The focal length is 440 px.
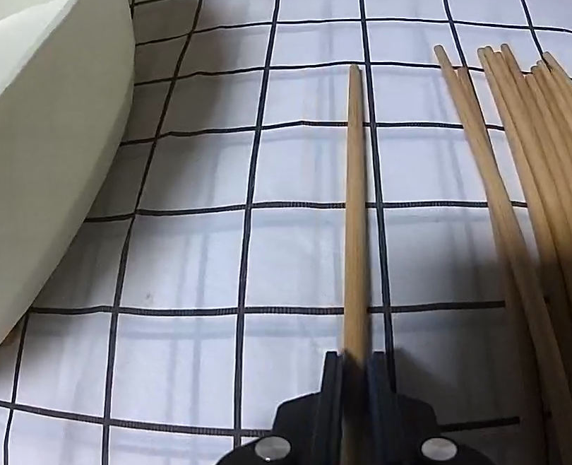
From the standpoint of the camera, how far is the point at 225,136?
17.5 cm

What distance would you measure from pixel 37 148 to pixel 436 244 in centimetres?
13.1

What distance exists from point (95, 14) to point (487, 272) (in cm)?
15.6

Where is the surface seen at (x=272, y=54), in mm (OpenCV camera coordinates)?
(-9, -86, 198)

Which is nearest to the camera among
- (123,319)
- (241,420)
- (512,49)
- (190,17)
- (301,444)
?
(301,444)

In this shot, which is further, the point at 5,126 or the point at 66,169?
the point at 66,169

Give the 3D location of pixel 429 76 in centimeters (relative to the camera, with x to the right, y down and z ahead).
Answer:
(6.2, -7.2, 17.9)

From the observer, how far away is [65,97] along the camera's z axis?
0.12m

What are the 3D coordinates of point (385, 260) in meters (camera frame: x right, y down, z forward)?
(0.033, 0.009, 0.140)

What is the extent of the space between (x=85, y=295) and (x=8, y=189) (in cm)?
5.7

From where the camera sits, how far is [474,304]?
0.422 feet

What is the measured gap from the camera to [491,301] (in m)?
0.13

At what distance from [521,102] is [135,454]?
203mm

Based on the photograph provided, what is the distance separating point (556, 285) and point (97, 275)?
0.17 meters

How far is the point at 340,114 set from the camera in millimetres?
173

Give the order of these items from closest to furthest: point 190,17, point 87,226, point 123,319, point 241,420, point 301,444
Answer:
1. point 301,444
2. point 241,420
3. point 123,319
4. point 87,226
5. point 190,17

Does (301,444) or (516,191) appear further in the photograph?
(516,191)

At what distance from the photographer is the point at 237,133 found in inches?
6.90

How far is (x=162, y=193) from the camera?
166mm

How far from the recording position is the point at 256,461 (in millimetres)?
71

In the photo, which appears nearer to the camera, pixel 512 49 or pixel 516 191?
pixel 516 191

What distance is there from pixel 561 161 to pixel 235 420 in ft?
0.51

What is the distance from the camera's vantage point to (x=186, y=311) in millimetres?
141
